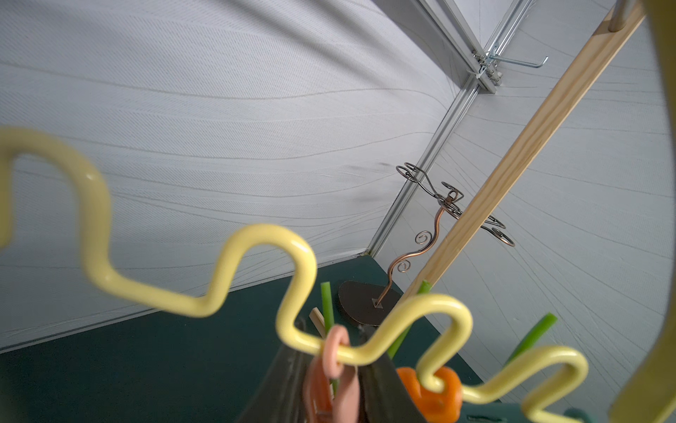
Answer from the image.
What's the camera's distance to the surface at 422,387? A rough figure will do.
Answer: About 8 cm from the camera.
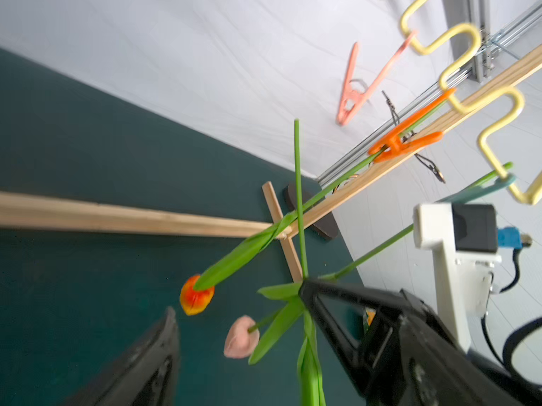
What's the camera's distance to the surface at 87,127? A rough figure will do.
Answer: About 37 cm from the camera.
